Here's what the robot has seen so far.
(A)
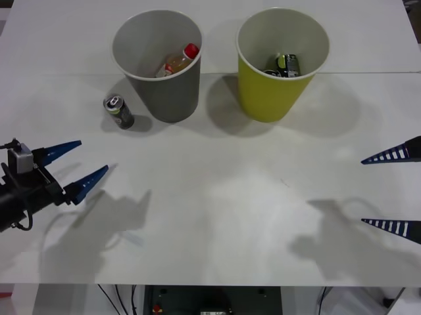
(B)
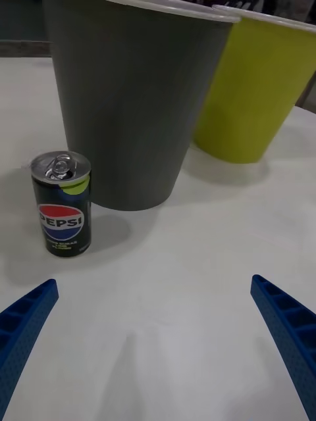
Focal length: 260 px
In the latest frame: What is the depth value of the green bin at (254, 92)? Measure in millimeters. 408
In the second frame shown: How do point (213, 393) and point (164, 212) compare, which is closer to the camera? point (213, 393)
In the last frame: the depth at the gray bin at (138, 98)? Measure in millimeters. 244
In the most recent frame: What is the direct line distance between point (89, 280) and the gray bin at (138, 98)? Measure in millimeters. 186
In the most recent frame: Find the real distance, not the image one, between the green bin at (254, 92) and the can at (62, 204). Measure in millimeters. 350
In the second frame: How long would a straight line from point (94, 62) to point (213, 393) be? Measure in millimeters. 296
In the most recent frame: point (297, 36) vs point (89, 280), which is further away point (297, 36)
